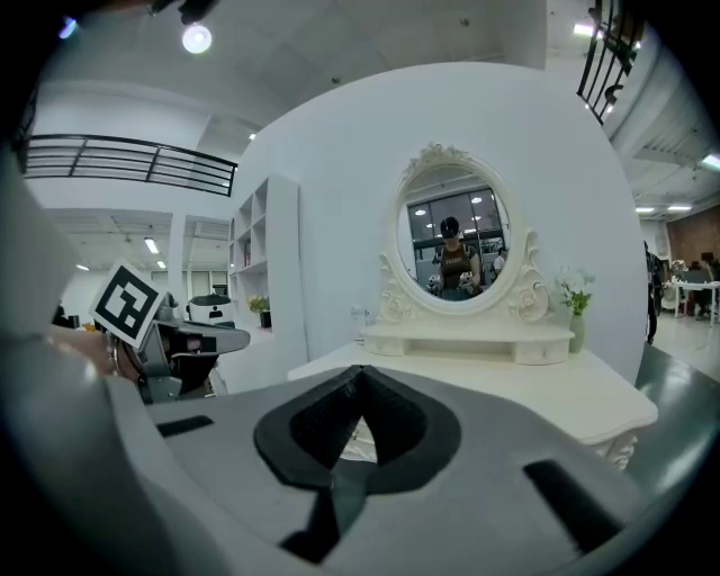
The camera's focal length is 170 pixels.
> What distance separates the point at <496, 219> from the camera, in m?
0.52 metres
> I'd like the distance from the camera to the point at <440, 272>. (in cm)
65 centimetres
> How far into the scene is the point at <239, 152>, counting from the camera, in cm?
281 centimetres
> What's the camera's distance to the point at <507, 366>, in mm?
390 millimetres
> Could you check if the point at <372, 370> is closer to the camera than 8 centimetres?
no
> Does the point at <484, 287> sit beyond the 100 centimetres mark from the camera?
no
